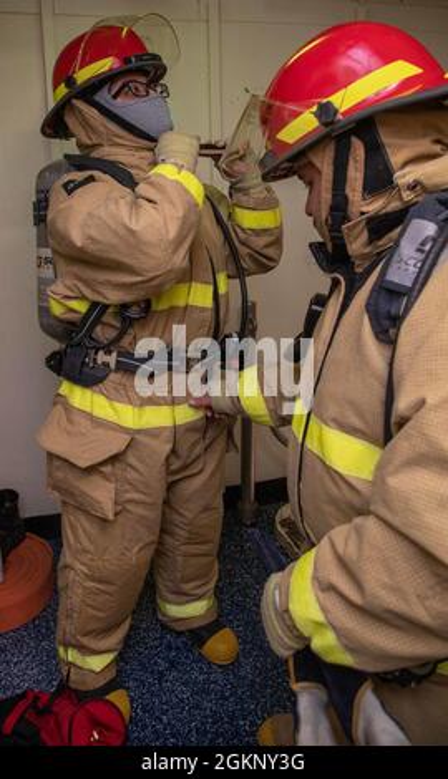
[request] How far do you reckon the jacket sleeve cuff seen at (314, 614) is from the red firefighting helmet seen at (100, 63)?
[1] 0.44 m
[2] 1.37 m
[3] 0.25 m
[4] 0.78 m
[reply] [2]
[request] Report the depth value at the surface at (294, 10).
[1] 1.50 m
[2] 4.02 m
[3] 0.92 m
[4] 2.46 m
[reply] [4]
[request] Where along the depth axis is the red firefighting helmet seen at (100, 63), counting from the camera?
[1] 3.31 m
[2] 5.95 m
[3] 1.84 m
[reply] [3]
[request] Could you estimate how far the helmet face shield seen at (269, 135) is from the camera?
[1] 2.49 m
[2] 1.55 m
[reply] [2]
[request] need distance the helmet face shield seen at (269, 135) to the surface at (413, 181)
[1] 0.83 m
[2] 0.39 m
[reply] [2]
[request] the surface at (155, 247) or the surface at (413, 181) nearer to camera
[1] the surface at (413, 181)
[2] the surface at (155, 247)
[reply] [1]
[request] Check if the jacket sleeve cuff seen at (314, 614) is closer to camera than the surface at (4, 194).
[1] Yes
[2] No
[reply] [1]
[request] Give an estimate of the distance between the surface at (155, 247) and the surface at (294, 10).
[1] 0.71 m
[2] 1.27 m
[reply] [2]
